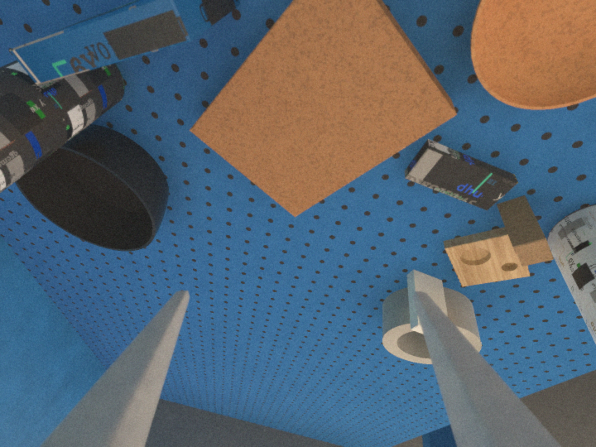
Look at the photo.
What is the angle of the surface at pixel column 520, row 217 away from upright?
around 0°
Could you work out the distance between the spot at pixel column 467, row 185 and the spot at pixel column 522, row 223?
around 5.2 centimeters
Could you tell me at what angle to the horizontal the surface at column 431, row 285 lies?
around 90°
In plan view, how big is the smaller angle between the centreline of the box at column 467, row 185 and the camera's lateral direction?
around 18°
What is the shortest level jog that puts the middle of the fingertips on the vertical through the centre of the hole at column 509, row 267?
around 24.4 centimeters
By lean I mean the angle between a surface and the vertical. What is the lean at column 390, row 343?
around 90°
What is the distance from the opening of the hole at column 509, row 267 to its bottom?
around 0.7 centimeters
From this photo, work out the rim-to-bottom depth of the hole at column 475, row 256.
around 0.6 centimeters
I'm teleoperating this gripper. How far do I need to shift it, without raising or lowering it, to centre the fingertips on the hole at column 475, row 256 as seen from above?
around 21.3 centimeters
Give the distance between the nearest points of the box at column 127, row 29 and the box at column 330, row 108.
around 2.3 centimeters
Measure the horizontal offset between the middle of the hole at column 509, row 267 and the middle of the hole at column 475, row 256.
around 3.6 centimeters
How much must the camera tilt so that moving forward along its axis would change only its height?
around 47°
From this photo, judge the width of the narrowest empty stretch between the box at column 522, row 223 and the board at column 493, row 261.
around 0.5 centimeters
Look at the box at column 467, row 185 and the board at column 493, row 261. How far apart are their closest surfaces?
around 3.8 centimeters
